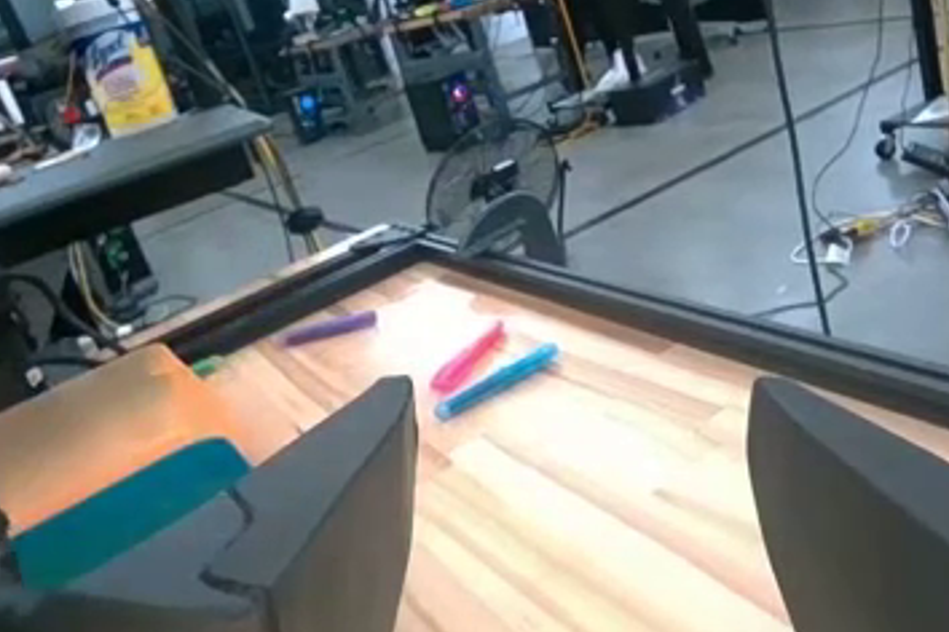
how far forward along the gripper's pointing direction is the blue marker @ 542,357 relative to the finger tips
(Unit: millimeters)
400
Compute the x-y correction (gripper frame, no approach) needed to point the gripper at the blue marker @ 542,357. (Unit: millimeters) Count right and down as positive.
(12, 191)
